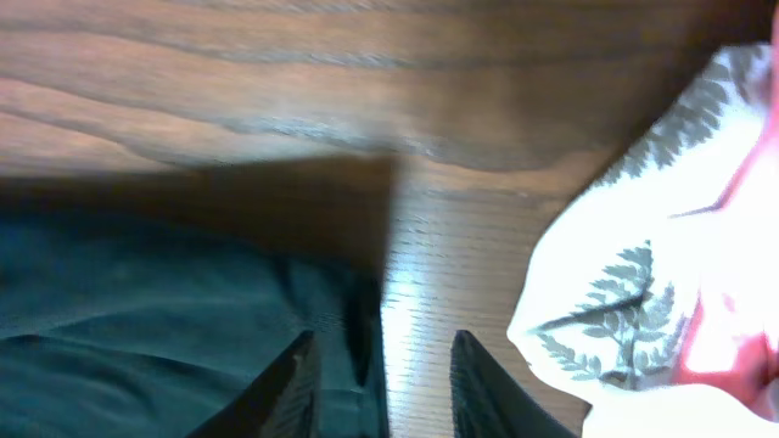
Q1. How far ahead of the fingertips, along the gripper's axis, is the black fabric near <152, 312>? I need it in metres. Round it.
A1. 0.07 metres

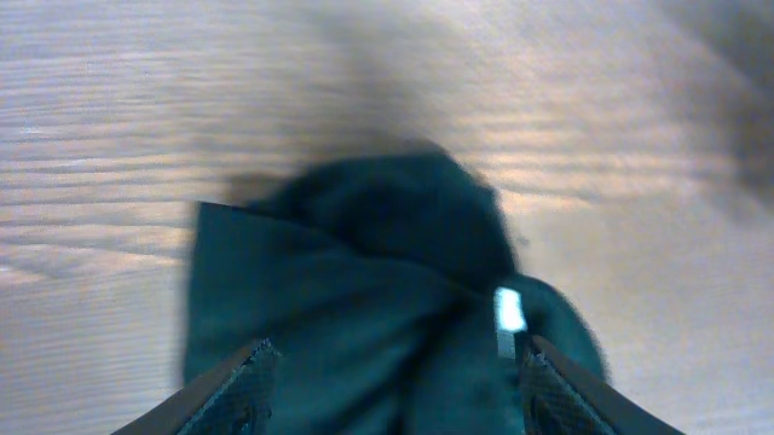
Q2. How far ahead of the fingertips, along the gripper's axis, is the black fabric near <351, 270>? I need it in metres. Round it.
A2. 0.12 metres

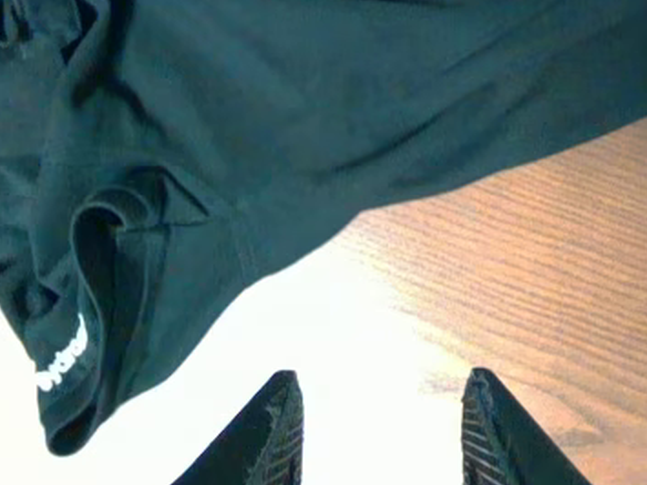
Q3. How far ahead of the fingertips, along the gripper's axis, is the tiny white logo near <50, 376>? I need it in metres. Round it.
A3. 0.16 metres

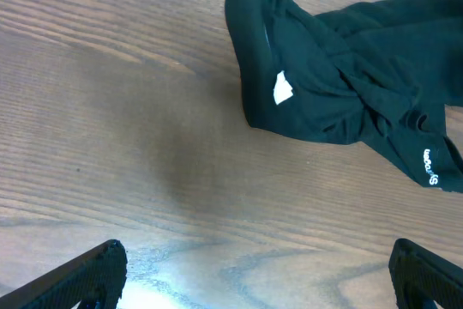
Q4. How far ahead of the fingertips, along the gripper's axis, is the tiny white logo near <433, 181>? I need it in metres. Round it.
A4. 0.24 metres

